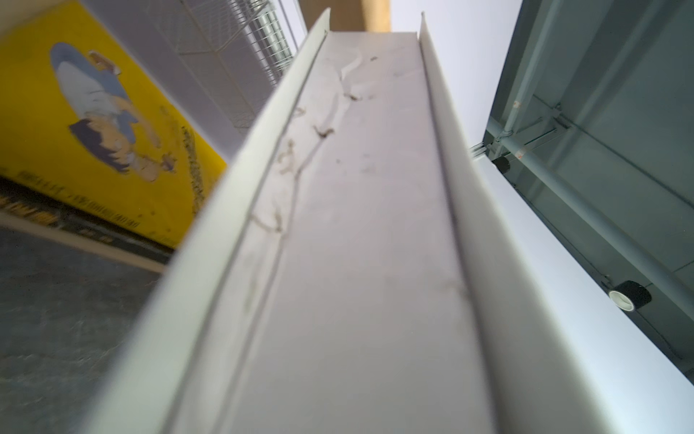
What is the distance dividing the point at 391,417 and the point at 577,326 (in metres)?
0.870

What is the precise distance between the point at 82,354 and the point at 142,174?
11.26 inches

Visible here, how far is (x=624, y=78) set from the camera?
198.6 centimetres

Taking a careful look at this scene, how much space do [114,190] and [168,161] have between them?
0.069 meters

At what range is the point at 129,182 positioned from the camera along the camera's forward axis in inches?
6.71

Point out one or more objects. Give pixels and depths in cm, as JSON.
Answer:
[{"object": "yellow book", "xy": [94, 112], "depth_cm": 16.3}]

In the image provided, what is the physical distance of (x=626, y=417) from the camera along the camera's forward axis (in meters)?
0.563

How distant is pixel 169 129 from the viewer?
23.8cm

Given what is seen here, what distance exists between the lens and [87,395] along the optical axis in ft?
0.960

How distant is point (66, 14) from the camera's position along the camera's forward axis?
165 millimetres

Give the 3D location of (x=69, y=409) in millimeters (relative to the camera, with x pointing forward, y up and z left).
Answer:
(273, -205, 316)

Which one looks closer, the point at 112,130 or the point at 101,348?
the point at 112,130

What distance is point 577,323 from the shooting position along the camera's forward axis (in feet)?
2.149

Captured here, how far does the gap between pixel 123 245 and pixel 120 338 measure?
0.293 metres

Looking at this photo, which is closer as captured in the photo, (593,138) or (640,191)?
(640,191)

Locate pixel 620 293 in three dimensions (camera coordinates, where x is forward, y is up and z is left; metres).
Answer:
(1.769, -0.545, -1.953)

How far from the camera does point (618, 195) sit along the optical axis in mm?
2357

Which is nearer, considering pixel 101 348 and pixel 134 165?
pixel 134 165
